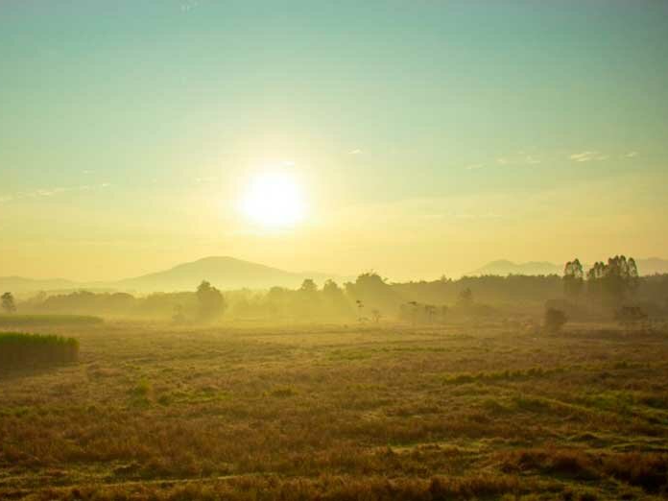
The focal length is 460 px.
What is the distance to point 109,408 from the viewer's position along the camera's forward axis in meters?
25.4

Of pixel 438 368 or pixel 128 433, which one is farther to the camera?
pixel 438 368

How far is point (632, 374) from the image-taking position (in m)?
32.8

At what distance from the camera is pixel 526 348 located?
52.8 metres

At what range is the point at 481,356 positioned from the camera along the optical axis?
45835mm

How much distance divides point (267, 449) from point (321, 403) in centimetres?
798

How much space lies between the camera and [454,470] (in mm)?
15532

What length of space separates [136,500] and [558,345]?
176 feet

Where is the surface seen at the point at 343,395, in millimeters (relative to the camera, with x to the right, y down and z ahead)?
(553, 8690, 27623)

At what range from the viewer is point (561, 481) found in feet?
46.5

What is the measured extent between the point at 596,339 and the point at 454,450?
57.6m

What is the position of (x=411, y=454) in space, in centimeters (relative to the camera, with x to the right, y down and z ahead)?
(285, 752, 1703)

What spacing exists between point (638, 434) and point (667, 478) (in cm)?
613

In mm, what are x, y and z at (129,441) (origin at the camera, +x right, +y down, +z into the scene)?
(-8267, 7761, 18879)

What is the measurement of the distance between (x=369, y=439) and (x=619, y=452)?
30.6ft

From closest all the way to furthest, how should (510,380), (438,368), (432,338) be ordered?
(510,380)
(438,368)
(432,338)

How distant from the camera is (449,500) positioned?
1312 cm

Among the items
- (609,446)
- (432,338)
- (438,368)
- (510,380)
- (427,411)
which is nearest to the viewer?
(609,446)

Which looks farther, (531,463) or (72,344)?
(72,344)

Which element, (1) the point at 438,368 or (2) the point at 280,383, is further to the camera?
(1) the point at 438,368

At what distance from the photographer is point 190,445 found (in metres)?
18.7

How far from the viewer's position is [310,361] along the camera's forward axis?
151 ft

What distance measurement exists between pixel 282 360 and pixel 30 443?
29.7 m
